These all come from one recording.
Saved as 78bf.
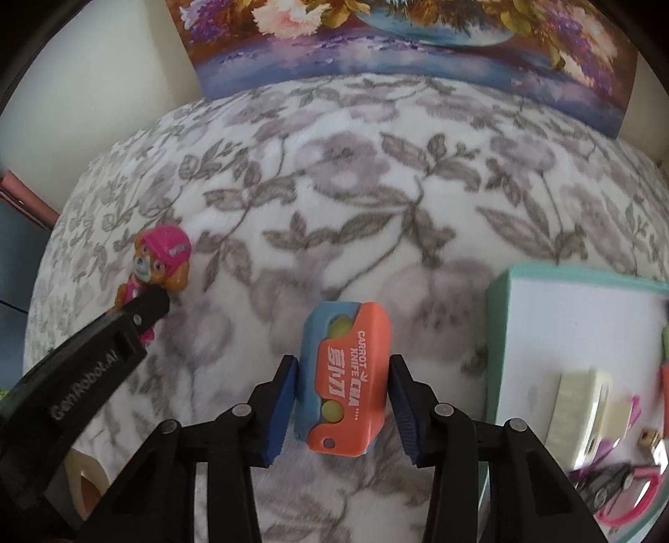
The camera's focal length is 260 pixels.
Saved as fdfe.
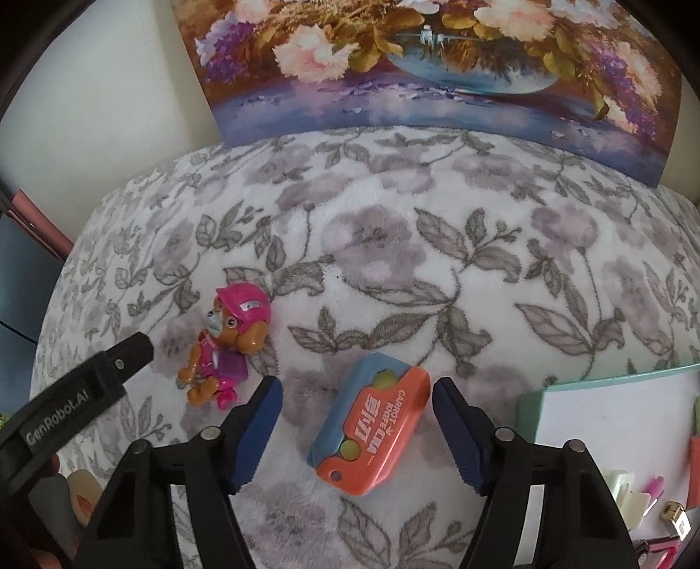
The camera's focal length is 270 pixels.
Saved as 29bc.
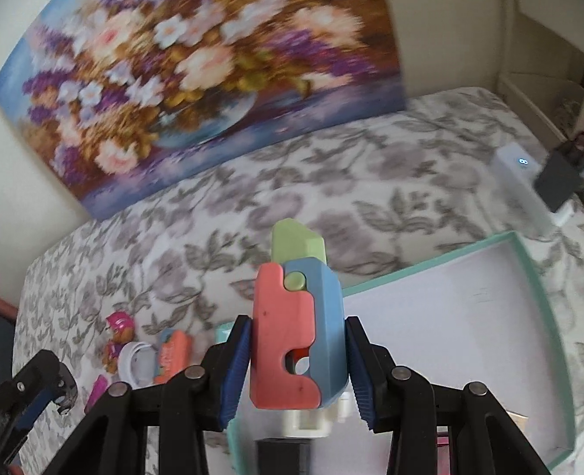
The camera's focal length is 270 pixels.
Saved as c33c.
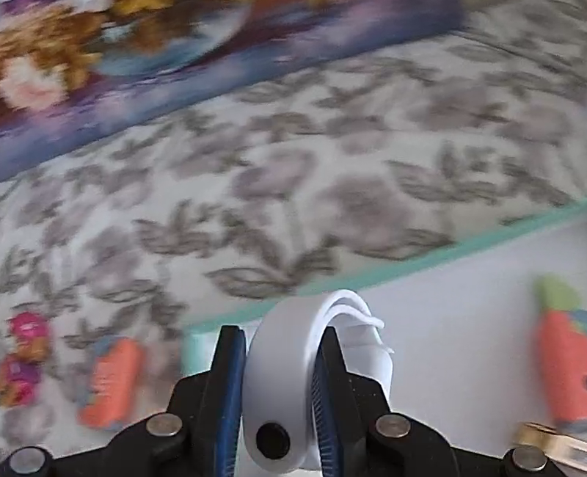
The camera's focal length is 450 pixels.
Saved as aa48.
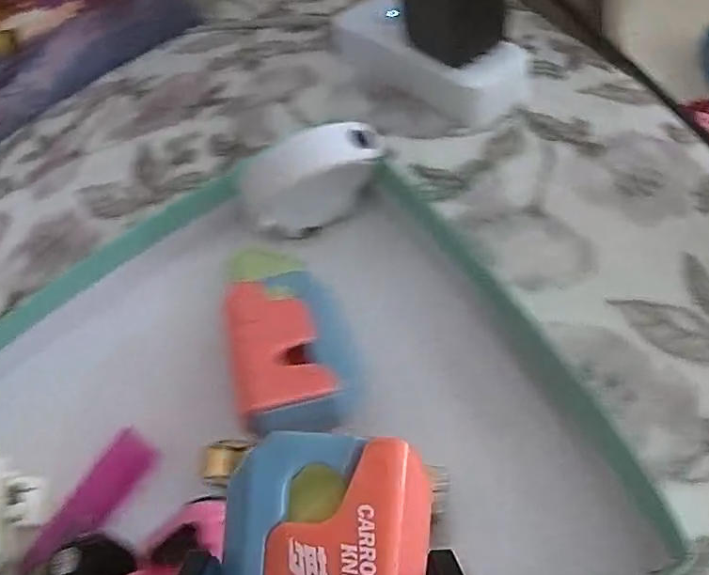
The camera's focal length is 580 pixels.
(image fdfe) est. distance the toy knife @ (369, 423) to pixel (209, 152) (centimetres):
40
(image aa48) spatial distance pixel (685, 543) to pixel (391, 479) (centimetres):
10
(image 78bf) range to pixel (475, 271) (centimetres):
13
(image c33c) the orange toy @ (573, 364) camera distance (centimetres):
20
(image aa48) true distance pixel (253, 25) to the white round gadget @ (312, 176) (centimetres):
24
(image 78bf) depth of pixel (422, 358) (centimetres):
12
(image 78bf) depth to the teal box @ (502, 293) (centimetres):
10
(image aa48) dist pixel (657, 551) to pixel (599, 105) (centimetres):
23
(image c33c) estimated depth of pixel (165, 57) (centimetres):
40
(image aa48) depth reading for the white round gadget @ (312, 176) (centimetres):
23
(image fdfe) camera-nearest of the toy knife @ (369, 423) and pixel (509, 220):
toy knife @ (369, 423)
